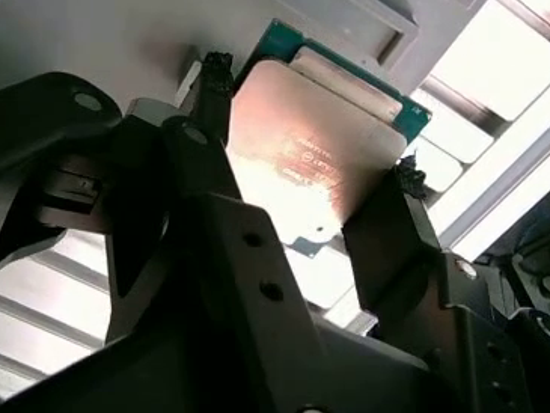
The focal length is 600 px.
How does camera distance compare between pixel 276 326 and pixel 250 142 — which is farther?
pixel 250 142

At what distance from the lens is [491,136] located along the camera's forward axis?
0.240m

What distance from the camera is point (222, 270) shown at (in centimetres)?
7.8

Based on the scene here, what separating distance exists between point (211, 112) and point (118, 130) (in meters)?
0.023

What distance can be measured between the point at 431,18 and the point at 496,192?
0.286 ft

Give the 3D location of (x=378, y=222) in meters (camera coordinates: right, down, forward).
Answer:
(0.025, 0.004, 0.144)

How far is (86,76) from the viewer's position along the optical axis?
21.4 centimetres

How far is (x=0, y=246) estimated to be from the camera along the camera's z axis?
10.0cm

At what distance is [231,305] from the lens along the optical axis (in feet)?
0.243

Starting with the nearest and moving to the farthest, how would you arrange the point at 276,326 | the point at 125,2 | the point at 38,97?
the point at 276,326, the point at 38,97, the point at 125,2

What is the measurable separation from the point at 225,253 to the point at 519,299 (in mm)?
1219

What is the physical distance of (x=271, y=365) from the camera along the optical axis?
0.222 feet

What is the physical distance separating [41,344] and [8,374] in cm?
3.3

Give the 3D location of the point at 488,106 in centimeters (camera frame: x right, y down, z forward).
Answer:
(8.2, -3.9, 23.0)

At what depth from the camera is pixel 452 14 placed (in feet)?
0.661

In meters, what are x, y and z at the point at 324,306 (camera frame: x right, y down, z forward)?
(0.024, 0.048, 0.289)

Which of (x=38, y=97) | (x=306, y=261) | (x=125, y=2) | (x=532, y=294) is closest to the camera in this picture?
(x=38, y=97)

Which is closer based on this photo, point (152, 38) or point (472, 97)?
point (152, 38)

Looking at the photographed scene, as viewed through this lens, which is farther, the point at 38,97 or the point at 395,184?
the point at 395,184

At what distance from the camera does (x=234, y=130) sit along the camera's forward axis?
0.139 meters

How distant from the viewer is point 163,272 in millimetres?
91

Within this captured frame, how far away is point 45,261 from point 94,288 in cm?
2.6
